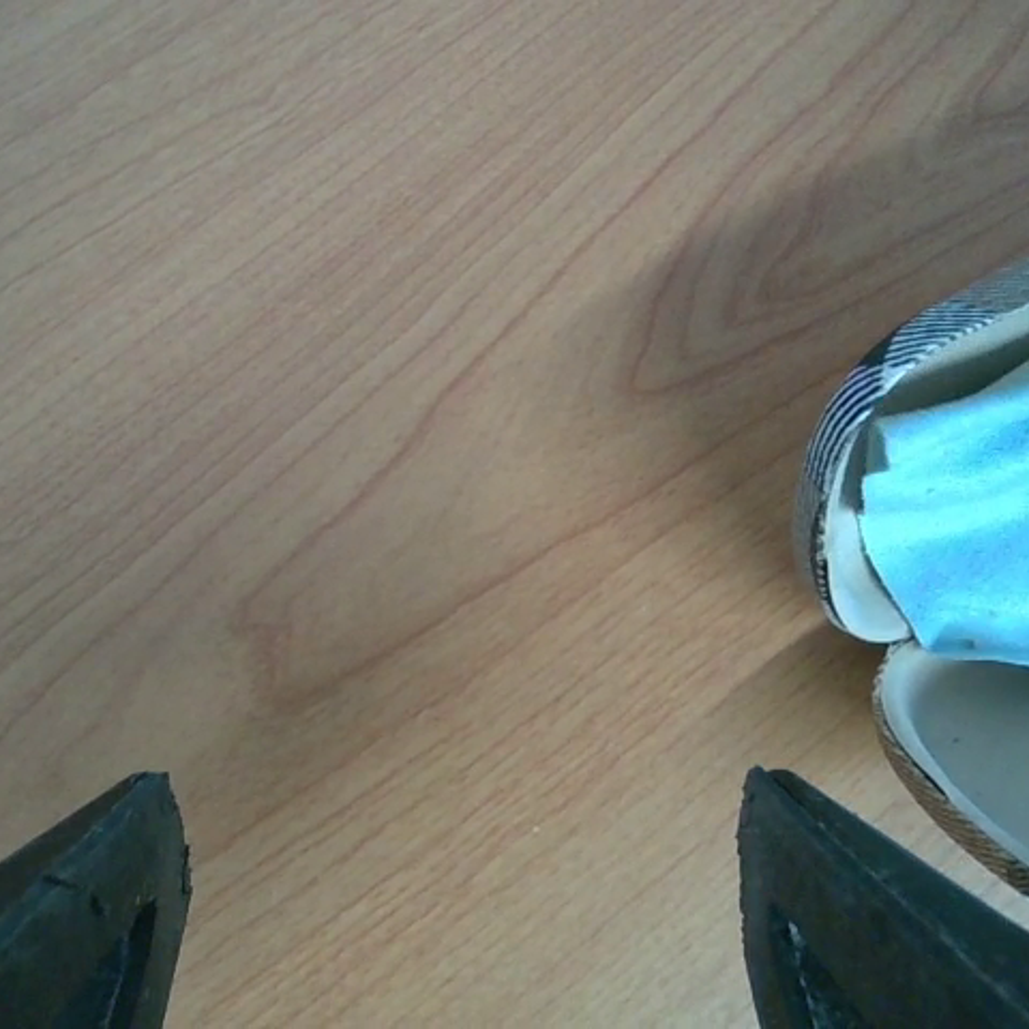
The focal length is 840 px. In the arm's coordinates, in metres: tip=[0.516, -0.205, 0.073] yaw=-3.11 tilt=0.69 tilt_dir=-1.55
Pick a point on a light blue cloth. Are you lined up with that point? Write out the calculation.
Light blue cloth: at (1000, 524)
Going straight down, the gripper lands at: (454, 791)
Error right in the image ≈ 0.089 m
Error up in the image ≈ 0.043 m
Image right, in the arm's axes = (cos(yaw), sin(yaw)) = (cos(-3.11), sin(-3.11)) = (-1.000, -0.032)
Image up, in the arm's axes = (-sin(yaw), cos(yaw)) = (0.032, -1.000)
Move = error right * image right + error up * image up = 0.089 * (-1.000, -0.032) + 0.043 * (0.032, -1.000) = (-0.088, -0.046) m
Goal = tip + move = (0.516, -0.205) + (-0.088, -0.046) = (0.428, -0.251) m
Distance to move = sqrt((-0.088)^2 + (-0.046)^2) = 0.099 m
Lined up (within 0.02 m)? 0.099 >= 0.02, so no
